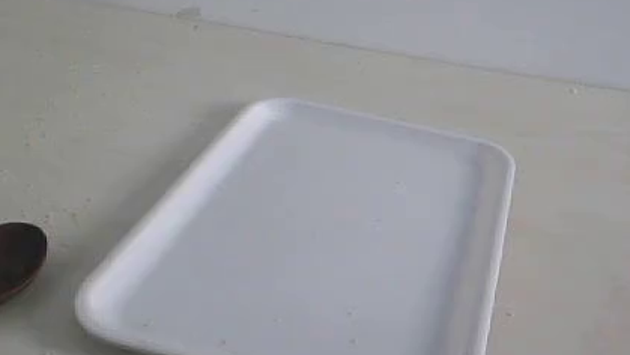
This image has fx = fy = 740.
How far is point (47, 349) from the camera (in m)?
0.335
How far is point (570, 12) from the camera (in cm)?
62.8
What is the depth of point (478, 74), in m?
0.656
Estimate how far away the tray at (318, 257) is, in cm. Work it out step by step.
Physical size ≈ 19.5 cm
Edges: (149, 213), (493, 287)
Size in the image = √((493 - 149)² + (287 - 213)²) = 352 px
Depth = focal length × physical size / size in the image = 740 × 19.5 / 352 = 41.0 cm
